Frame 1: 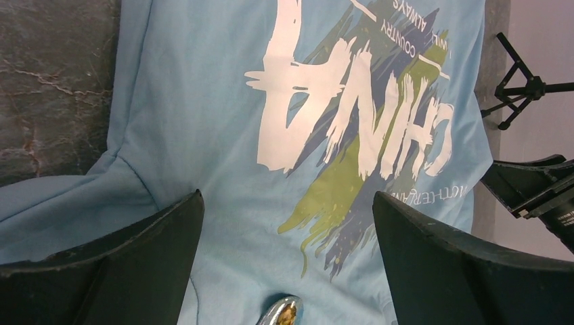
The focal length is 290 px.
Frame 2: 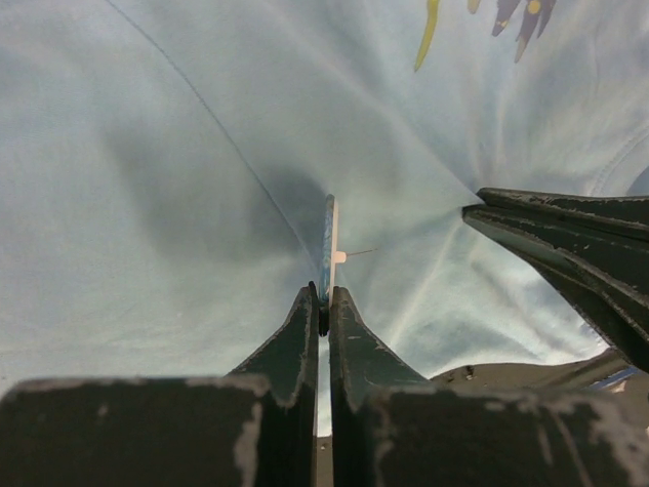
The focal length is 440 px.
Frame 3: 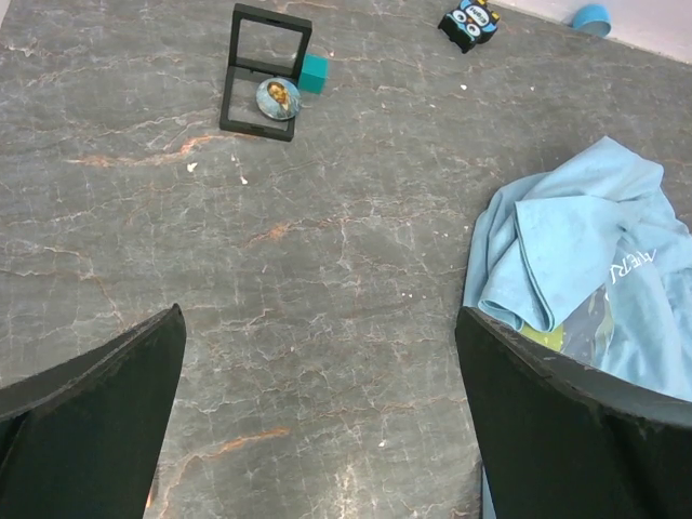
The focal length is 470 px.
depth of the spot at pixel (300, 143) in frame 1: 20.0 centimeters.
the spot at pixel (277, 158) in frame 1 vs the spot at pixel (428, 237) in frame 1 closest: The spot at pixel (428, 237) in frame 1.
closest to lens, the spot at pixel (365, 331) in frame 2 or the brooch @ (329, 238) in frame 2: The spot at pixel (365, 331) in frame 2.
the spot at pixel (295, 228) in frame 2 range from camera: 16.0 centimeters.
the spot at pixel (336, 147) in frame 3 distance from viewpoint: 46.4 centimeters.
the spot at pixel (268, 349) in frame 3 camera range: 38.0 centimeters.
